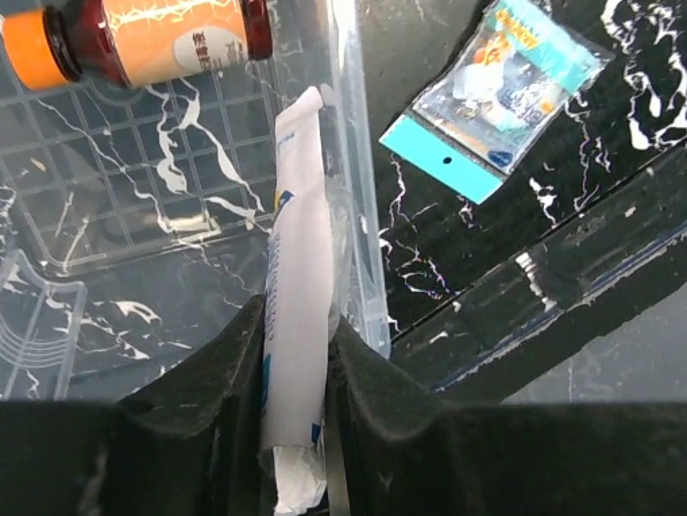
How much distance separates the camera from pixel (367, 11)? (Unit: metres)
Roughly 0.245 metres.
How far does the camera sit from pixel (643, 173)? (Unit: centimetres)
34.7 centimetres, roughly.
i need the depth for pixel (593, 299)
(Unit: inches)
Its depth is about 15.5 inches.
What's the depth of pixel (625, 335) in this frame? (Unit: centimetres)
43.0 centimetres or so.
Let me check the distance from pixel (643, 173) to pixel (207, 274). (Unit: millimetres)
I'd say 279 millimetres.
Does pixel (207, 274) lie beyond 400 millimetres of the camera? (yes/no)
no
